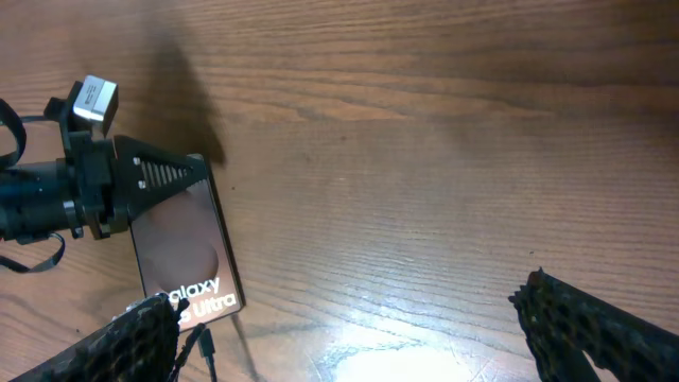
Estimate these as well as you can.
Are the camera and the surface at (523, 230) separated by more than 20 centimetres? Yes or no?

Yes.

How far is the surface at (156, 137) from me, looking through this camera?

About 38.6 centimetres.

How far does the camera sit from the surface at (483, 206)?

About 26.0 centimetres.

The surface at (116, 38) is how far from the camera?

Depth: 42.3 centimetres.

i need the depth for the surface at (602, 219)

23.3 centimetres from the camera.

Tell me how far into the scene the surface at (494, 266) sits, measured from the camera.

Looks like 25.4 centimetres.

